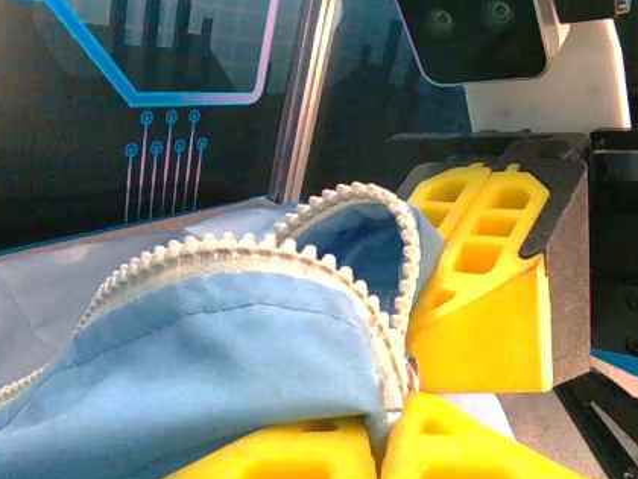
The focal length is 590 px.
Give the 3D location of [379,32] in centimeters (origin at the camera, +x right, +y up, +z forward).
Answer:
(8.9, 30.4, 85.4)

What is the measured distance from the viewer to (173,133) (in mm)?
798

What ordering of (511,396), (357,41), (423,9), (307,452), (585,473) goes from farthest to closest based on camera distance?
(357,41) > (511,396) > (585,473) > (423,9) > (307,452)

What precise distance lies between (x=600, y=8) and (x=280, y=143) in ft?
2.761

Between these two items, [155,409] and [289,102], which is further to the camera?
[289,102]

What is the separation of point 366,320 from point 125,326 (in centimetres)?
3.7

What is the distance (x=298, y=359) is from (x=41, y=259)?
0.458 metres

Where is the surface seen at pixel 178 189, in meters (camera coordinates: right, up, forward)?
(-0.195, 0.071, 0.847)

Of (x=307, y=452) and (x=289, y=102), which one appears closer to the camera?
(x=307, y=452)

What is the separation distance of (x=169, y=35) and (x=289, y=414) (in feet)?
2.379

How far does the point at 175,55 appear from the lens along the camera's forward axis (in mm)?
748

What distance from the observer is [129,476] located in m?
0.090

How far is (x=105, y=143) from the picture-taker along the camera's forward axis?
0.724 meters

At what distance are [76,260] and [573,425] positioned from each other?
0.469 metres

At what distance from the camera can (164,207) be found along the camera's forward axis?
83.9 cm

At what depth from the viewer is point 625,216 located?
0.165 m

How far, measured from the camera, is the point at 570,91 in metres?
0.171

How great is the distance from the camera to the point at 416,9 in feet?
0.547

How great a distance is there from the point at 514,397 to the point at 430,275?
488 mm

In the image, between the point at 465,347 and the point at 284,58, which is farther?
the point at 284,58

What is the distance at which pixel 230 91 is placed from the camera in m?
0.844

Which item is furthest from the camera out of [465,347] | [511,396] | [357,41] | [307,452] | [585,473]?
[357,41]

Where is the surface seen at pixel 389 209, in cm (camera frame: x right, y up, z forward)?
(1.3, 0.6, 11.0)
